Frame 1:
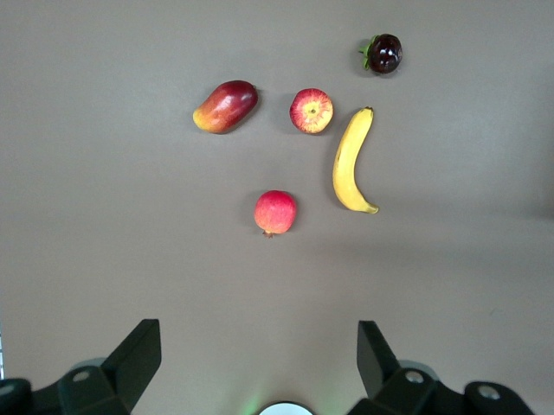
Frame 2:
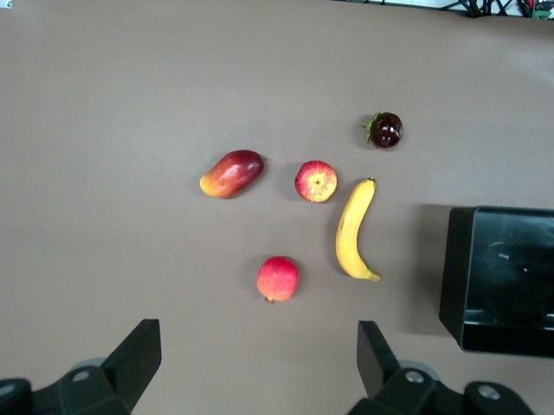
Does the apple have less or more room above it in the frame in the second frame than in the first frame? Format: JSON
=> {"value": "more"}
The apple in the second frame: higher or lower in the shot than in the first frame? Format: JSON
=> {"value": "lower"}
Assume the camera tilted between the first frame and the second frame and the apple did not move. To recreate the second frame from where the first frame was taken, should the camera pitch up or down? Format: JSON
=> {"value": "up"}
